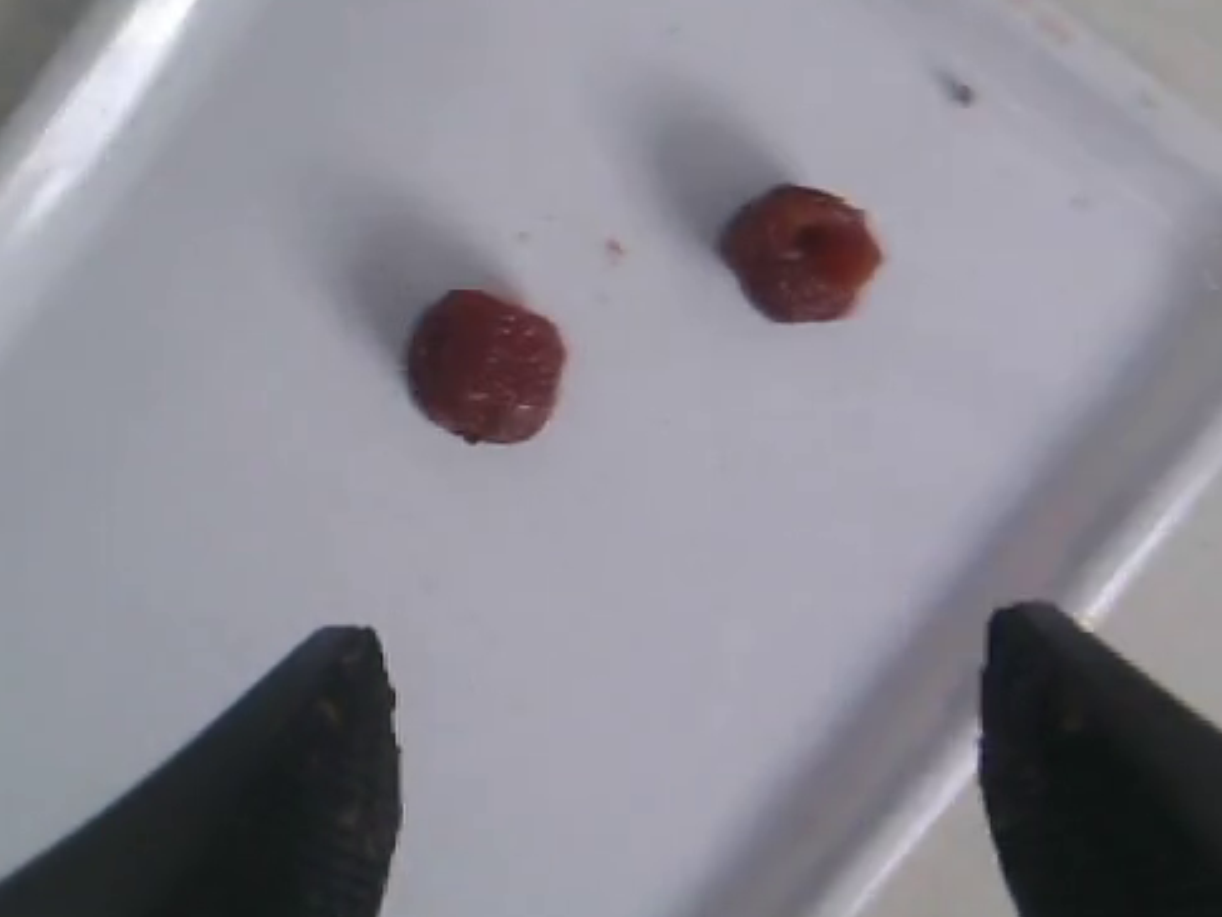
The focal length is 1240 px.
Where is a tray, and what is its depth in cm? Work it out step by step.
Location: (422, 51)
Edge pixels: (8, 132), (924, 826)
Span in pixels = √((924 - 8)² + (826 - 132)²) = 1149 px
Physical span ≈ 20.3 cm
Depth = focal length × physical span / span in pixels = 1240 × 20.3 / 1149 = 21.9 cm
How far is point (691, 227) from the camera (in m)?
0.221
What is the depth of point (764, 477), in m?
0.222
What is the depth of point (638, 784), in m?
0.224
